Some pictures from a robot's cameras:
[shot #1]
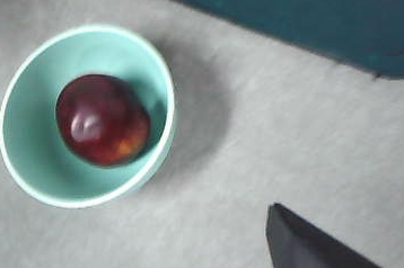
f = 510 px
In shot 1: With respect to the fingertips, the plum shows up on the left side of the frame.
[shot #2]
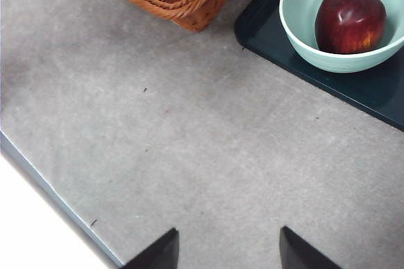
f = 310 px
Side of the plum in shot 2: right.
